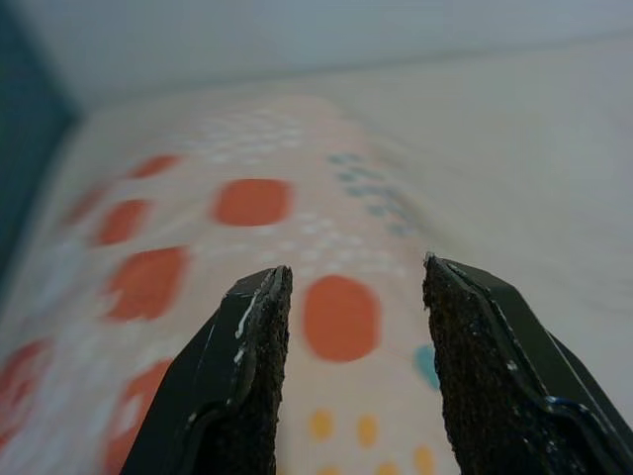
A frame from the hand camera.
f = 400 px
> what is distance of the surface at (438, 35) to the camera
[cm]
about 84.9cm
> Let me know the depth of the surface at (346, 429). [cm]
about 21.7cm
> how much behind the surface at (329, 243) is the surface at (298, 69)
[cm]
about 56.1cm
